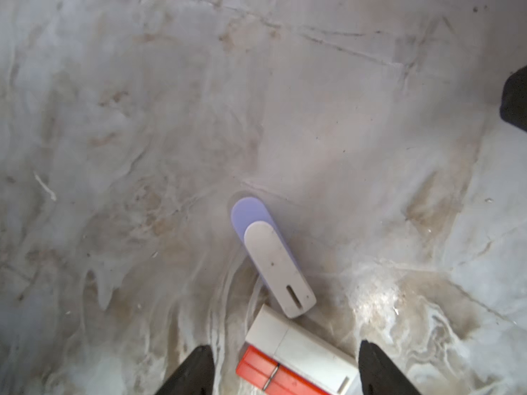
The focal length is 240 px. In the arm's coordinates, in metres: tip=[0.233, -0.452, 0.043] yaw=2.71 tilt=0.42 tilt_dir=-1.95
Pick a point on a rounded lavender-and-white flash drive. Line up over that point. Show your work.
Rounded lavender-and-white flash drive: pixel (271, 258)
Where the gripper would land: (289, 331)
Error right in the image ≈ -0.009 m
Error up in the image ≈ 0.031 m
Image right, in the arm's axes = (cos(yaw), sin(yaw)) = (cos(2.71), sin(2.71)) = (-0.908, 0.418)
Image up, in the arm's axes = (-sin(yaw), cos(yaw)) = (-0.418, -0.908)
Move = error right * image right + error up * image up = -0.009 * (-0.908, 0.418) + 0.031 * (-0.418, -0.908) = (-0.005, -0.032) m
New position = tip + move = (0.233, -0.452) + (-0.005, -0.032) = (0.228, -0.484) m
Distance to move = sqrt((-0.005)^2 + (-0.032)^2) = 0.032 m
Already lined up (within 0.02 m)? 0.032 >= 0.02, so no
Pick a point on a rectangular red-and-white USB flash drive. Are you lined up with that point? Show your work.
Rectangular red-and-white USB flash drive: pixel (293, 364)
Where the gripper would land: (289, 331)
Error right in the image ≈ 0.001 m
Error up in the image ≈ -0.015 m
Image right, in the arm's axes = (cos(yaw), sin(yaw)) = (cos(2.71), sin(2.71)) = (-0.908, 0.418)
Image up, in the arm's axes = (-sin(yaw), cos(yaw)) = (-0.418, -0.908)
Move = error right * image right + error up * image up = 0.001 * (-0.908, 0.418) + (-0.015) * (-0.418, -0.908) = (0.005, 0.014) m
New position = tip + move = (0.233, -0.452) + (0.005, 0.014) = (0.238, -0.438) m
Distance to move = sqrt(0.005^2 + 0.014^2) = 0.015 m
Lined up (within 0.02 m)? 0.015 < 0.02, so yes
